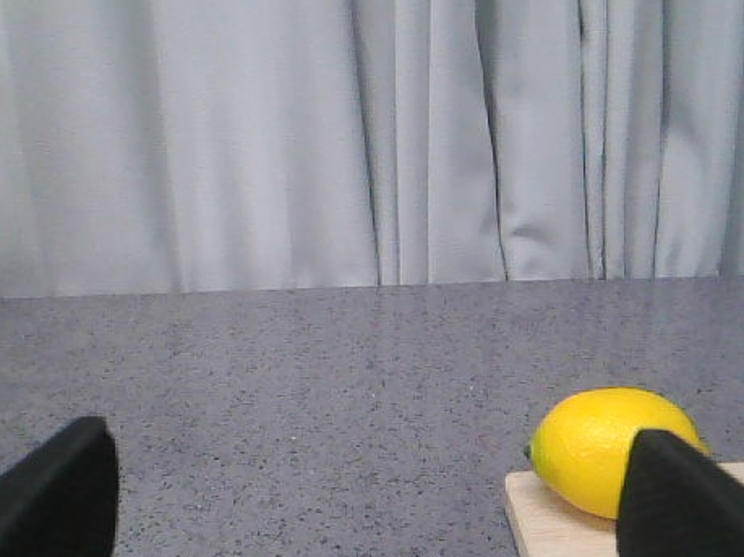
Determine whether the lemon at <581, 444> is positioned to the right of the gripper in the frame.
Yes.

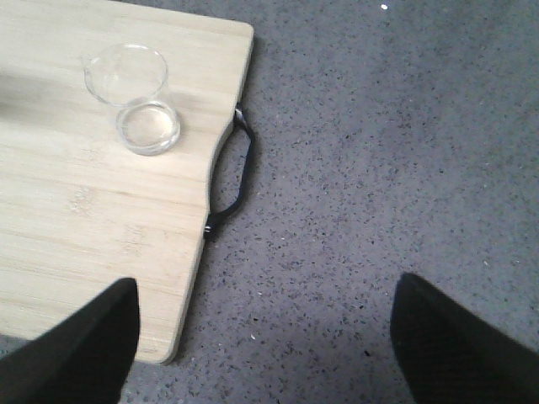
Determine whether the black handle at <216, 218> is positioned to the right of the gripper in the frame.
No.

